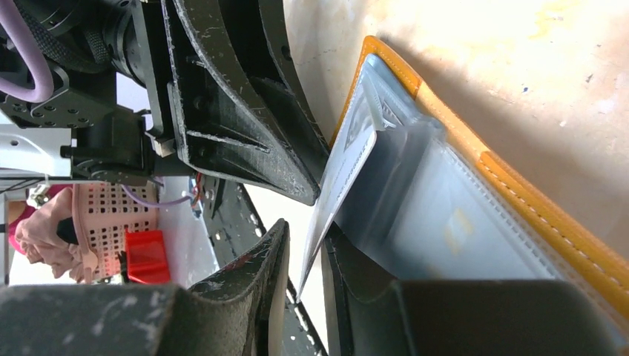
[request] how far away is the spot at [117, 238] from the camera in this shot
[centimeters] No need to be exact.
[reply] Approximately 77 cm
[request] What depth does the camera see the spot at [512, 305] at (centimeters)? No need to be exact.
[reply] Approximately 3 cm
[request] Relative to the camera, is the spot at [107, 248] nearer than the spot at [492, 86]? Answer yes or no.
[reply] No
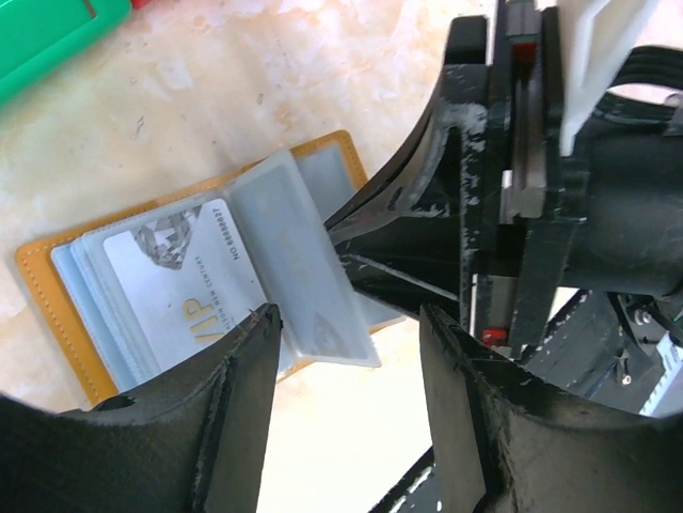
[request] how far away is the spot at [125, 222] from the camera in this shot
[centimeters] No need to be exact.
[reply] Approximately 19 cm
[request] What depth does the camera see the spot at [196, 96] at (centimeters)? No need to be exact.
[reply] Approximately 22 cm
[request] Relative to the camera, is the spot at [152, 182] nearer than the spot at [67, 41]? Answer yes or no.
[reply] No
